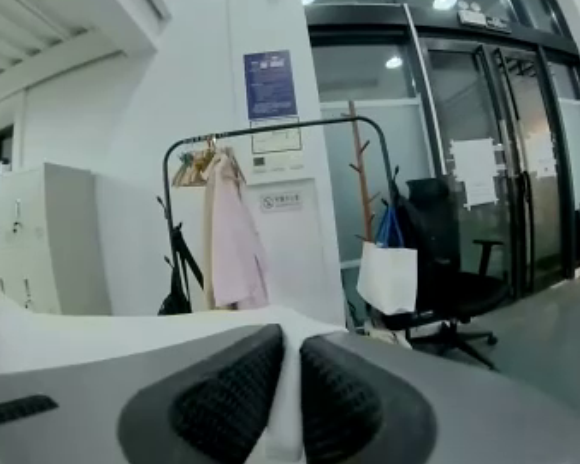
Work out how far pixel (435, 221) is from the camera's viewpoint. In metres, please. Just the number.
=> 1.87
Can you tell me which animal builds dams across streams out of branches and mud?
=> A beaver
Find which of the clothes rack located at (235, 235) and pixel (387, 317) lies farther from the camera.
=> pixel (387, 317)
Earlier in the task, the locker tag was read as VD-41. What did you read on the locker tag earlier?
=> The locker tag read VD-41.
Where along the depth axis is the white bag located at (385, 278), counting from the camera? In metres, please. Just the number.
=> 1.08
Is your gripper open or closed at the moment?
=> Nearly closed, with a narrow gap
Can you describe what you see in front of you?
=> I see an indoor space with a dark metal rack holding hanging clothes and bags, along with lockers, an office chair and glass doors.
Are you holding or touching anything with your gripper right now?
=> No, I can't see anything held in my gripper.
